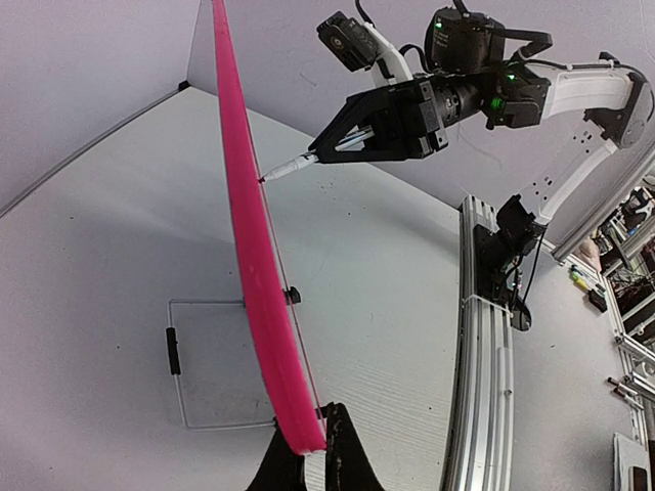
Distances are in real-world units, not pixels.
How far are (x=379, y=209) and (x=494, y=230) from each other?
29.0 centimetres

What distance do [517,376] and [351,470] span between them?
0.557 meters

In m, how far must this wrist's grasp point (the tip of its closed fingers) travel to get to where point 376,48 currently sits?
0.286

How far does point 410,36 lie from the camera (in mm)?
590

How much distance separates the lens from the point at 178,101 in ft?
2.274

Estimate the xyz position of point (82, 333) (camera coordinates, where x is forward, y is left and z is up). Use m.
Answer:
(0.329, 0.273, -0.110)

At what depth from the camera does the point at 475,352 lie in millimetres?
487

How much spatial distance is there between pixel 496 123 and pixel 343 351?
0.330m

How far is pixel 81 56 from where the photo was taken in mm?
425

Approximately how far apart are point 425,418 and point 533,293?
1.356 feet

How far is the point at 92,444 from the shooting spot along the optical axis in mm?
259

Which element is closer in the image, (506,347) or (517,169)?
(506,347)

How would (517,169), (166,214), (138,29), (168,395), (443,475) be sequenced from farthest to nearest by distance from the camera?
(517,169)
(138,29)
(166,214)
(443,475)
(168,395)

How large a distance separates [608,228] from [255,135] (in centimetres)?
187.8

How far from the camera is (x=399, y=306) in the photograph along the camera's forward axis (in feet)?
1.685

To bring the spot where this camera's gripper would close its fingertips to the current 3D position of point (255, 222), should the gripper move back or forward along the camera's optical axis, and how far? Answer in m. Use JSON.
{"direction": "back", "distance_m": 0.036}

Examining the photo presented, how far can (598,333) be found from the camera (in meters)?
0.633

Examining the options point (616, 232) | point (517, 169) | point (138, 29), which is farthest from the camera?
point (616, 232)

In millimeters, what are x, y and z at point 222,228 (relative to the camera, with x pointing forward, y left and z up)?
(503, 142, 16)

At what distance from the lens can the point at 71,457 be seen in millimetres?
240

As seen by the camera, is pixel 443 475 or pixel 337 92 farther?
pixel 337 92

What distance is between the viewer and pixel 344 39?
10.26 inches

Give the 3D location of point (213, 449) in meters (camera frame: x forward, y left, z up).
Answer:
(0.305, 0.109, -0.218)

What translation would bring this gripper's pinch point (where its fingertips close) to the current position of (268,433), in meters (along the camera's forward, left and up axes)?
(0.241, 0.055, -0.158)

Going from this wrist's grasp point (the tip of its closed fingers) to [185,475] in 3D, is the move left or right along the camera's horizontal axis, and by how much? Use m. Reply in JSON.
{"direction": "left", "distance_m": 0.134}

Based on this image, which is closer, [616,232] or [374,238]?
[374,238]

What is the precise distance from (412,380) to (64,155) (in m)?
0.675
